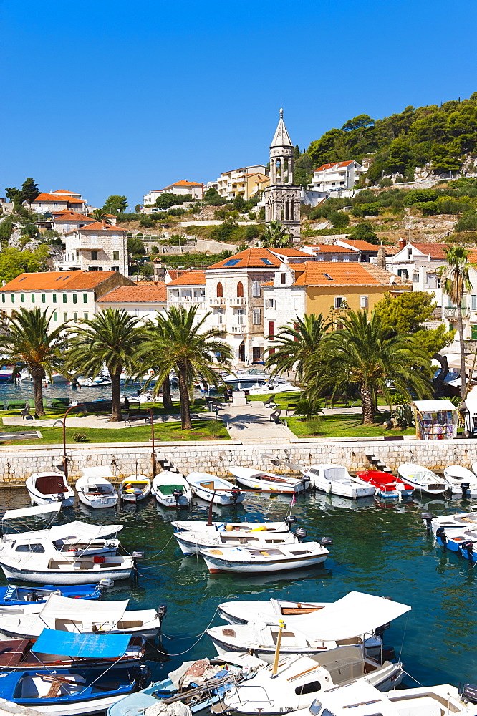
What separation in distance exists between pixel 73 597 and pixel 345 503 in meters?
15.4

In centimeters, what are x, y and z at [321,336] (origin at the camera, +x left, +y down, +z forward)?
(-605, -153, 4988)

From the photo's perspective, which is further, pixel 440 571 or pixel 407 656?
pixel 440 571

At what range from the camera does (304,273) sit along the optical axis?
6294 centimetres

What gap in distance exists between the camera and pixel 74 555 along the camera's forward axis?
25875 millimetres

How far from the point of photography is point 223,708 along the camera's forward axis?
1678cm

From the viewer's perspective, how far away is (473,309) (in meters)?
55.9

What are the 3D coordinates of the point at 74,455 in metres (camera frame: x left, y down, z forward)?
(8.65, 5.13, 36.38)

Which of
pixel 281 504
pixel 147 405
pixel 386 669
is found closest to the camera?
pixel 386 669

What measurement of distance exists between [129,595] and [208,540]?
4262 millimetres

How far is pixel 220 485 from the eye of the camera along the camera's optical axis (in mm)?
34250

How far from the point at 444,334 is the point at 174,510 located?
81.9ft

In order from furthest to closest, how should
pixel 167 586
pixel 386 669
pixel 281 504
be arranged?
pixel 281 504 → pixel 167 586 → pixel 386 669

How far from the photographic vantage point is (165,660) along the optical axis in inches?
782

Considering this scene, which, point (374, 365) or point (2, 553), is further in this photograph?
point (374, 365)

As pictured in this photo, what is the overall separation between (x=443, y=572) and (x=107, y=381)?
156 ft

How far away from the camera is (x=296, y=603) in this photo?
21641mm

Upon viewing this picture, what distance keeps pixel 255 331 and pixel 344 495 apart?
121 ft

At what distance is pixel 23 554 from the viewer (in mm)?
25828

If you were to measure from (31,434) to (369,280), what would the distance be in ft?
117

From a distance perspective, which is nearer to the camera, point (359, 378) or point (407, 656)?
point (407, 656)

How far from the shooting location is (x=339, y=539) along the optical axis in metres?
29.6

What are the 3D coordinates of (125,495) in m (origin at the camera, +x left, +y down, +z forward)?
(5.57, 6.80, 33.94)
